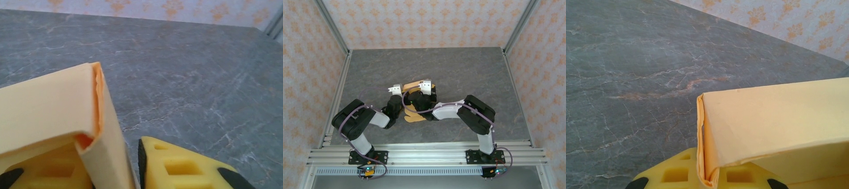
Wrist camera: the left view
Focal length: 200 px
Is the box at pixel (19,108) right of the gripper or left of it?
left
How far do you have to raise or lower the gripper, in its own frame, to point straight at the box at pixel (19,108) (m)? Use signs: + is down.
-0.029
